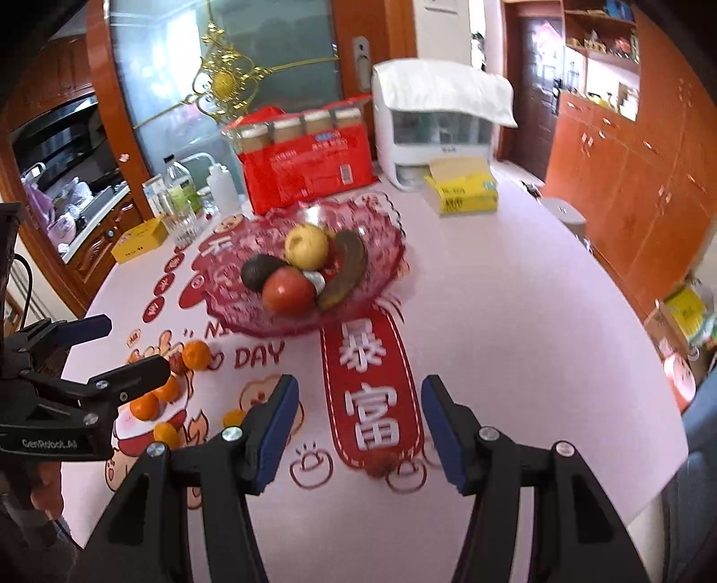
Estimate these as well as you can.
Query: What's the straight distance from the surface at (374, 382) over to the surface at (300, 340)? Reply in plain English.
Result: The distance is about 11.0 cm.
Query: What's the straight distance from the surface at (333, 466) over to the surface at (382, 97)? Reply in plain English.
Result: The distance is about 58.6 cm.
Query: What's the straight distance from the surface at (389, 143) over to the surface at (549, 184)? Reply in plain English.
Result: The distance is about 199.6 cm.
Query: Which is the closer of the two, the surface at (374, 382) or the surface at (382, 97)? Reply in plain English.
Result: I'd say the surface at (374, 382).
Query: nearer the camera? the surface at (335, 234) or the surface at (549, 184)
Reply in plain English.
Result: The surface at (335, 234), I think.
Query: Along the viewing direction, how far away is the surface at (389, 143)? Reply in plain English.
Result: I'd estimate 48.6 cm.
Query: Next: depth of the surface at (300, 340) minus depth of the surface at (333, 466). Reply in plain English.
Result: Depth difference is 10.2 cm.
